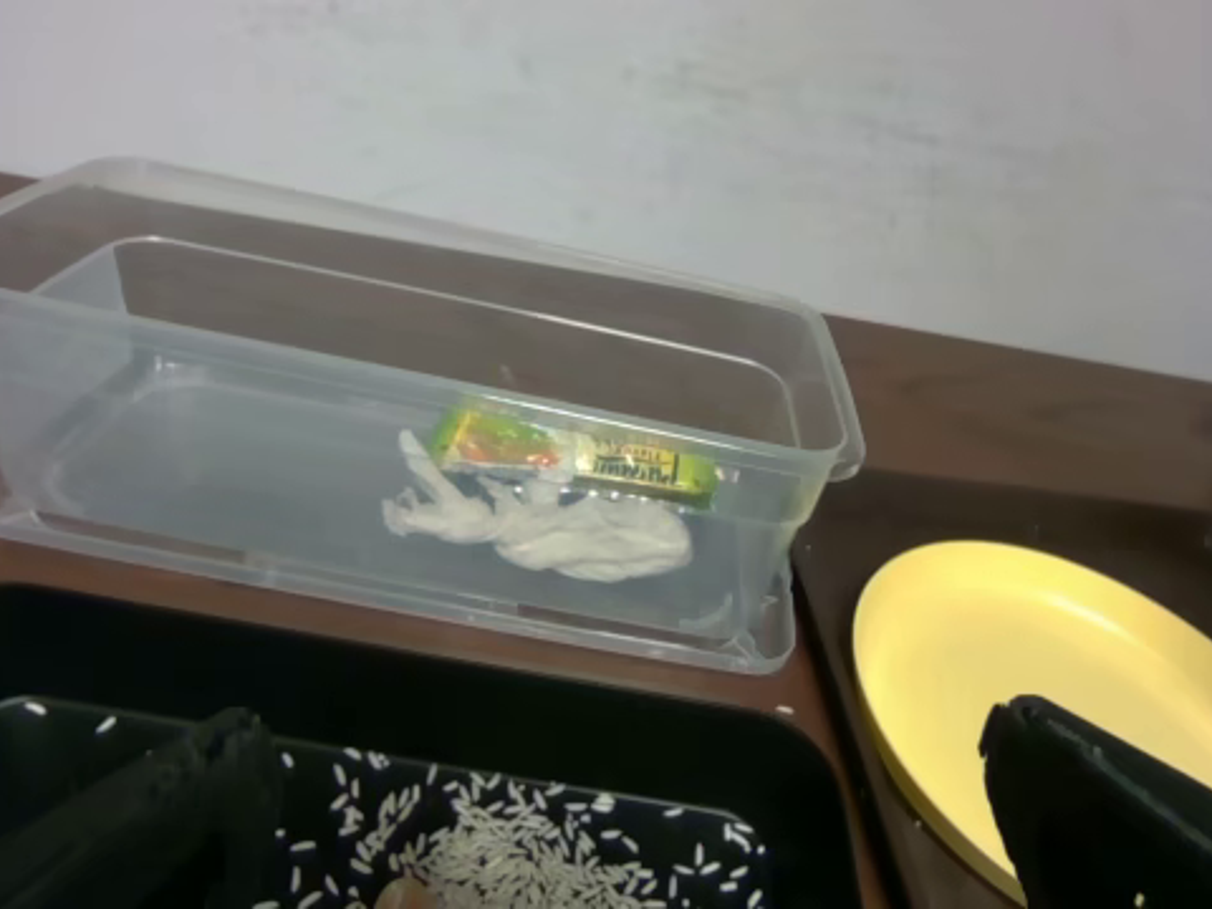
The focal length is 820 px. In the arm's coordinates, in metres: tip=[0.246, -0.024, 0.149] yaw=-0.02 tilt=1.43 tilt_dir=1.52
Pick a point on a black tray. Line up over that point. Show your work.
Black tray: pixel (16, 667)
Going straight down, the gripper lands: below the picture
Offset right in the picture ≈ -0.152 m
Offset up in the picture ≈ 0.102 m
Picture right, in the arm's axes = (cos(yaw), sin(yaw)) = (cos(-0.02), sin(-0.02)) = (1.000, -0.020)
Picture up, in the arm's axes = (-sin(yaw), cos(yaw)) = (0.020, 1.000)
Move = offset right × picture right + offset up × picture up = -0.152 × (1.000, -0.020) + 0.102 × (0.020, 1.000) = (-0.150, 0.105) m
Goal = tip + move = (0.246, -0.024) + (-0.150, 0.105) = (0.096, 0.081) m
Distance to move = √((-0.150)² + 0.105²) = 0.183 m
Lined up already (within 0.02 m)? 0.183 ≥ 0.02, so no
